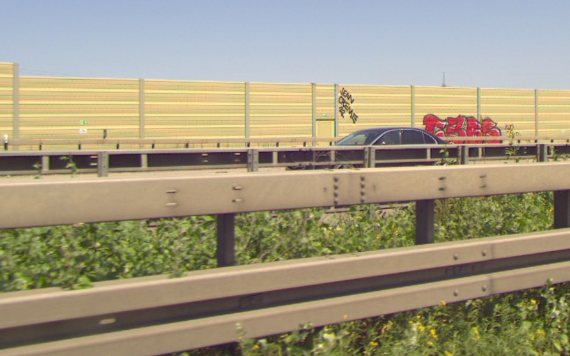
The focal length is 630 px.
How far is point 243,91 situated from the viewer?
2967 cm

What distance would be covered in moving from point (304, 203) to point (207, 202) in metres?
0.54

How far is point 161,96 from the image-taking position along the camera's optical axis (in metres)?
27.9

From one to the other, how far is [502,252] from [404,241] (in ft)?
1.89

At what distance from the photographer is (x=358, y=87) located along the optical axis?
32758mm

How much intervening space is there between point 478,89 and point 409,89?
5380 mm

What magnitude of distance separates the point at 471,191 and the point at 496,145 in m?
4.14

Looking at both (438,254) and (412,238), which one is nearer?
(438,254)

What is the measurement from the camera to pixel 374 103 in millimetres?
33333

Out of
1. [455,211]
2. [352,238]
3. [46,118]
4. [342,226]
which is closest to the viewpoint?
[352,238]

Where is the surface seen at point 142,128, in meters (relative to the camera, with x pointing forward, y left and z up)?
(27.72, 6.18, 2.13)

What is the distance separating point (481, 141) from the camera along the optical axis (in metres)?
7.42

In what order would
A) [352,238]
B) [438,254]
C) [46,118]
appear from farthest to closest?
[46,118] → [352,238] → [438,254]

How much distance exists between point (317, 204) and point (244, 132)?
2266cm

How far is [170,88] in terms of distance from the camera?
28.1 metres

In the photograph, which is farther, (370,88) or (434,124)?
(434,124)

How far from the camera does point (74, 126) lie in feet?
86.8

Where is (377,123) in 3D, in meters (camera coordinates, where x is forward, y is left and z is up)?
(33.61, -5.00, 2.81)

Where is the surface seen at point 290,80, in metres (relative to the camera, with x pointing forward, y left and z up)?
(30.87, -0.28, 4.63)

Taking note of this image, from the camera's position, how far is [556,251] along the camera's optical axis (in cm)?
408

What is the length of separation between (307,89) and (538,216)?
26.4m

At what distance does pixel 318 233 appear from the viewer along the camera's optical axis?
4257 mm

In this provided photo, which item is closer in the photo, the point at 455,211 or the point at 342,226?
the point at 342,226
